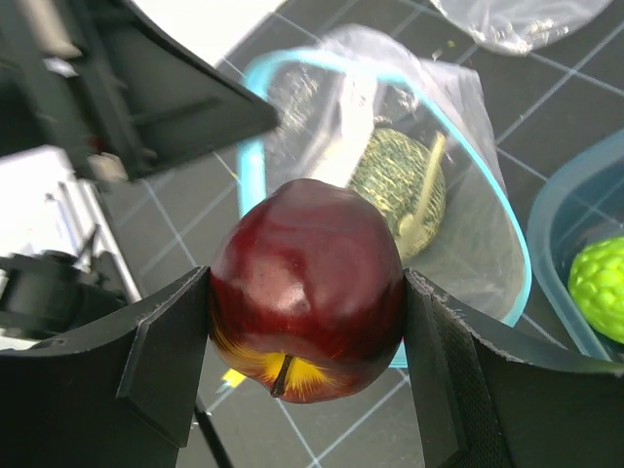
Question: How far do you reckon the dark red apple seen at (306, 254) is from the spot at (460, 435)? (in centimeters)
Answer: The estimated distance from the spot at (460, 435) to the dark red apple seen at (306, 254) is 5.9 centimetres.

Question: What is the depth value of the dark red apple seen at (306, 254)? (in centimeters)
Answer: As far as I can tell, the dark red apple seen at (306, 254) is 11.2 centimetres from the camera.

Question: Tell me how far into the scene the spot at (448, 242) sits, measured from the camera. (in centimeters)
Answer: The spot at (448, 242) has a depth from the camera of 32.3 centimetres.

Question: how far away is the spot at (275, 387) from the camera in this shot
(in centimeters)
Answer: The depth at the spot at (275, 387) is 12.6 centimetres.

